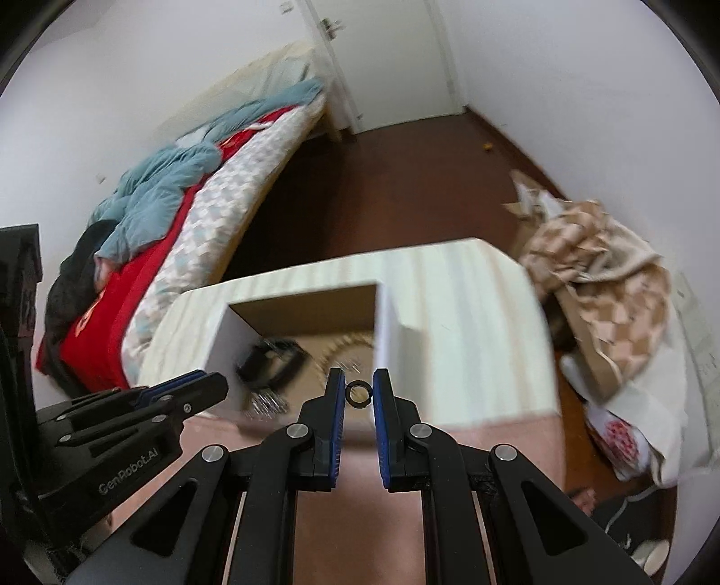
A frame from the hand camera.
What distance separates the surface at <227, 216> from the camera? Measure in meters. Format: JSON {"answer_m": 0.618}
Distance, the surface at <131, 329> to the surface at <249, 380>? Measure in meters. Format: JSON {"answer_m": 0.338}
Estimate the distance between the camera and the surface at <249, 380>. Measure in meters. Format: JSON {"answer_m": 0.273}
please estimate depth for the surface at <541, 320>
Measure in meters. Format: JSON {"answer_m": 0.226}
How far is the surface at <131, 329> from where the picture was taken? Measure in meters. Format: JSON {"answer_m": 0.396}
How far is the surface at <188, 446> from where the picture was taken? Measure in meters. Format: JSON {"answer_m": 0.259}
